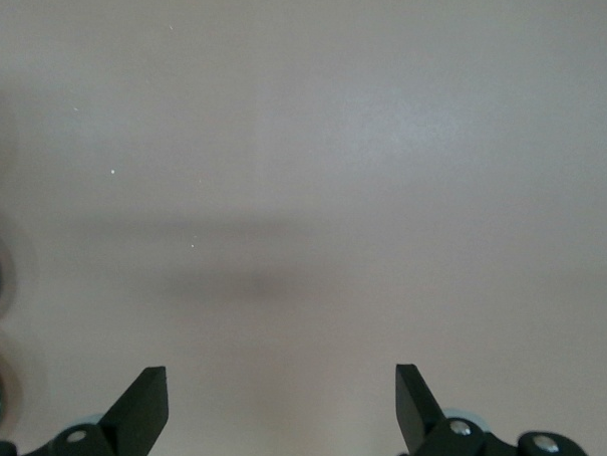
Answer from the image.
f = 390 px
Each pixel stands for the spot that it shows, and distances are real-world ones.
Judging from the image, how far is pixel column 508, row 120 from pixel column 167, row 214? No need to be exact. Answer in a sentence.
Answer:
The distance from pixel column 508, row 120 to pixel column 167, row 214 is 0.50 m.
What's the depth to pixel column 433, row 162? No need to be exact. Answer in a sentence.
Answer:
The distance from the camera to pixel column 433, row 162 is 0.54 m.
How far is pixel column 444, row 9 to pixel column 433, row 162? No need to be exact. Answer in a sentence.
Answer:
In the real scene, pixel column 444, row 9 and pixel column 433, row 162 are separated by 0.20 m, point to point.
For this image, is pixel column 444, row 9 less than 1 m away from the camera?
Answer:
Yes
Camera distance of pixel column 167, row 214? No need to be exact. Answer in a sentence.
Answer:
The distance from the camera to pixel column 167, row 214 is 0.58 m.
Does pixel column 508, row 120 lie beyond 0.7 m of the camera?
Answer:
No
please estimate depth for pixel column 466, row 313
No need to be exact. Answer in a sentence.
Answer:
The camera is separated from pixel column 466, row 313 by 0.57 m.
Estimate how far pixel column 466, row 313 lies from pixel column 274, row 308 in the physical scene. No need to be exact. Answer in a sentence.
Answer:
Pixel column 274, row 308 and pixel column 466, row 313 sit about 0.29 m from each other.
